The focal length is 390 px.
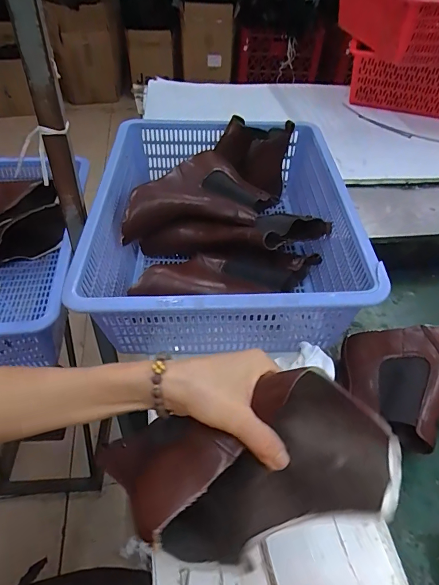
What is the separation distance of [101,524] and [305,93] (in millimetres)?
1408

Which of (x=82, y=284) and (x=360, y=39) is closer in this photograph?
(x=82, y=284)

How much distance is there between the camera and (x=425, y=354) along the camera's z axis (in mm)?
519

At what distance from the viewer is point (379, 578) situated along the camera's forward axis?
1.247ft

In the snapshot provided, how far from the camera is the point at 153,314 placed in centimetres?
46.4

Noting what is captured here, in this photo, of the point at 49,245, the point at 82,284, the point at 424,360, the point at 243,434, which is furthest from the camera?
the point at 49,245

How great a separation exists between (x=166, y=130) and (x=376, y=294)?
509mm

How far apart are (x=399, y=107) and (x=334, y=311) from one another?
97.4cm

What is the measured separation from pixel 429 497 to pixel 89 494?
963mm

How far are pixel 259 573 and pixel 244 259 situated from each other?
1.335 ft

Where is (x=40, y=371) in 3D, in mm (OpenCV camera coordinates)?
(-158, 70, 347)

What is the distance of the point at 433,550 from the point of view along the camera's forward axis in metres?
0.432

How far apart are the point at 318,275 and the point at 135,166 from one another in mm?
391

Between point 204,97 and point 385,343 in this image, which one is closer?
point 385,343

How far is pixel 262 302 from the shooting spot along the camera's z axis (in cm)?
43.6

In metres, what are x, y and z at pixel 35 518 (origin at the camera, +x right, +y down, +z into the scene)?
(-0.504, 0.620, 1.073)

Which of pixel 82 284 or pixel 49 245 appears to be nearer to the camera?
pixel 82 284

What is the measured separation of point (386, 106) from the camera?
1177mm

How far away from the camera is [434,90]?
1.101 metres

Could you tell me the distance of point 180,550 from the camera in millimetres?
302

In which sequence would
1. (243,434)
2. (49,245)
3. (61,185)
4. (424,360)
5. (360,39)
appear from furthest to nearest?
(360,39) > (49,245) > (61,185) > (424,360) > (243,434)

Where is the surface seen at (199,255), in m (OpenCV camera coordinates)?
(-0.032, -0.060, 0.640)

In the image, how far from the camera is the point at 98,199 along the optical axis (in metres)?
0.550
